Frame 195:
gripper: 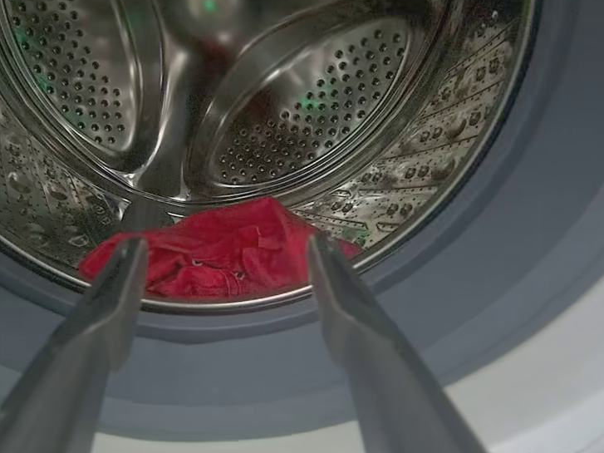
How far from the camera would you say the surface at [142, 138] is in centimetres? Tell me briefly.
50.5 centimeters.
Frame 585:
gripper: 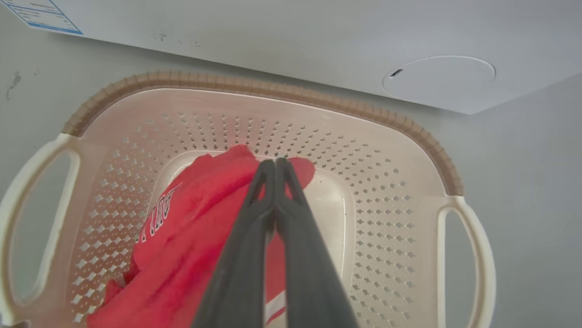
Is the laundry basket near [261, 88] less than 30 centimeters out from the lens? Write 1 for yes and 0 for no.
1
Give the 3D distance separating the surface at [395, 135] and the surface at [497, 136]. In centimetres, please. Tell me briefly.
roughly 31.0 centimeters
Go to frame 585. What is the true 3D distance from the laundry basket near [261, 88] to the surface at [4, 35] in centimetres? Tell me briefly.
It comes to 42.9 centimeters.
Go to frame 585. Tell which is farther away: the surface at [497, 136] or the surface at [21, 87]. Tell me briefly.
It's the surface at [497, 136].
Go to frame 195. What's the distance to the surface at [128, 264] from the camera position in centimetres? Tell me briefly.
Somewhere near 9.4 centimeters.
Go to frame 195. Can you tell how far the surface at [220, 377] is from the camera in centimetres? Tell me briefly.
Depth: 21.2 centimeters.
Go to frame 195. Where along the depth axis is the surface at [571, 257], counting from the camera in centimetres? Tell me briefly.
About 16.2 centimeters from the camera.
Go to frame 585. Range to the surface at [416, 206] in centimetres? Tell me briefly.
Close to 25.0 centimeters.
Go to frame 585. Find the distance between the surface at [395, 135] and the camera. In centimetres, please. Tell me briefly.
Roughly 22.6 centimeters from the viewpoint.
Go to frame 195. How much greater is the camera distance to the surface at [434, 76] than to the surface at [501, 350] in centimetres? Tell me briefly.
Roughly 31.4 centimeters.
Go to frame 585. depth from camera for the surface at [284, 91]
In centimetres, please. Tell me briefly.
The depth is 20.5 centimeters.
